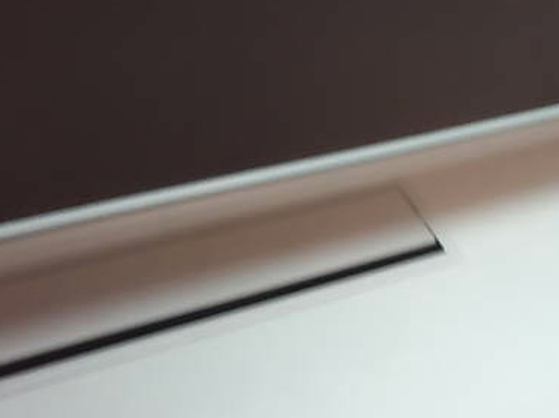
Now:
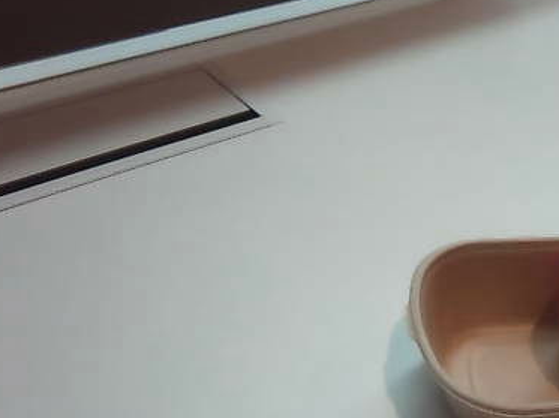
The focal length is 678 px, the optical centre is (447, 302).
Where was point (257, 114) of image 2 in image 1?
[440, 246]
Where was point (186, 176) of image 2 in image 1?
[378, 310]
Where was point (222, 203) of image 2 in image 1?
[406, 346]
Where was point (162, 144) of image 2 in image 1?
[361, 271]
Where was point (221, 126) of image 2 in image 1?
[410, 257]
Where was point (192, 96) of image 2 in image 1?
[388, 218]
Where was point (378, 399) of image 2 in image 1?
out of view
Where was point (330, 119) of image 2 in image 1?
[505, 260]
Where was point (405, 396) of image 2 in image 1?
out of view
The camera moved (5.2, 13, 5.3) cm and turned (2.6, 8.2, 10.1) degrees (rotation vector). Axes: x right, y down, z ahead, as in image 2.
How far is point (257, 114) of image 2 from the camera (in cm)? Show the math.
In image 1: (440, 246)
Lens distortion: small
With the camera's turn undone = (440, 246) rotated by (-2.6, -8.2, -10.1) degrees = (336, 287)
Disparity in y = 287 - 114 = 173 px
Pixels from centre = 287 - 302 = -15 px
Depth = (focal length * move down - pixels from centre * move ahead) / disparity = (678 * 13 - (-15) * 5.3) / 173 = (8814 - (-79.5)) / 173 = 8893.5 / 173 = 51.4 cm
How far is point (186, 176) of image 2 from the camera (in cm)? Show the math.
In image 1: (378, 310)
Lens distortion: small
With the camera's turn undone = (378, 310) rotated by (-2.6, -8.2, -10.1) degrees = (283, 362)
Disparity in y = 362 - 176 = 186 px
Pixels from centre = 362 - 302 = 60 px
Depth = (focal length * move down - pixels from centre * move ahead) / disparity = (678 * 13 - 60 * 5.3) / 186 = (8814 - 318) / 186 = 8496 / 186 = 45.7 cm
